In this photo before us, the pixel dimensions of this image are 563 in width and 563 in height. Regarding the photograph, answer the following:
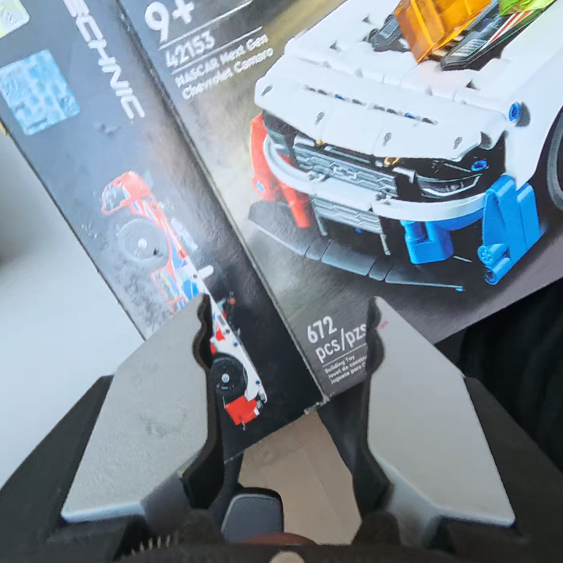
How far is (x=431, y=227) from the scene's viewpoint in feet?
0.630

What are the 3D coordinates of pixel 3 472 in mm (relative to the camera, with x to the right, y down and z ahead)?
(-206, 143, 249)

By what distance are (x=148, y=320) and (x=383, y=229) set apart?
0.129 m

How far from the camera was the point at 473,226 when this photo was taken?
19.4cm

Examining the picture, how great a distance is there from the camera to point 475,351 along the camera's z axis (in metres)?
0.265

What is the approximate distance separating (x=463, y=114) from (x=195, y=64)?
0.434 ft

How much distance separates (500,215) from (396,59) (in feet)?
0.314

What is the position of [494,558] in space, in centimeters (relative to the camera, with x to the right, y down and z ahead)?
(3.4, 4.4, 4.9)

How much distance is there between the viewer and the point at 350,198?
18.7cm

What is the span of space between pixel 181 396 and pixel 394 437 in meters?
0.050

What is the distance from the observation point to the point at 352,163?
7.31 inches

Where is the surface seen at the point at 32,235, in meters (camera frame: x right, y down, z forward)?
(-0.161, -0.027, 0.240)

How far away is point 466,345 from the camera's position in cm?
25.8

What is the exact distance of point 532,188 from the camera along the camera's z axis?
0.641ft

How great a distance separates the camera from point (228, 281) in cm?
18.2

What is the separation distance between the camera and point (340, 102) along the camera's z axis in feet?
0.601
